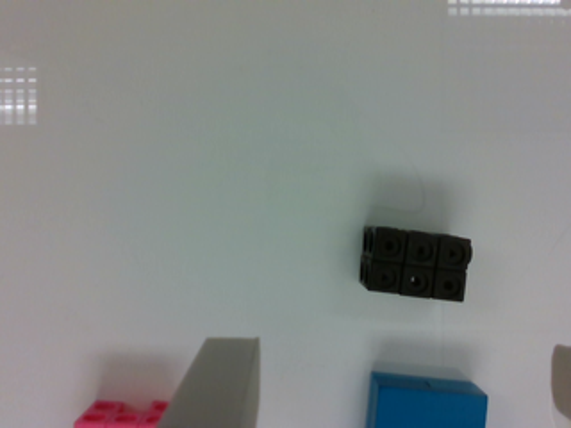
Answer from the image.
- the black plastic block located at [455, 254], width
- 2 centimetres
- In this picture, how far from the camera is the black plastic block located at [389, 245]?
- 34 centimetres
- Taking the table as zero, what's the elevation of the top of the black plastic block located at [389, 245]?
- 4 centimetres
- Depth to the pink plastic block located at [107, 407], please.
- 36 centimetres
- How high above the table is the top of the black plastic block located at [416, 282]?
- 4 centimetres
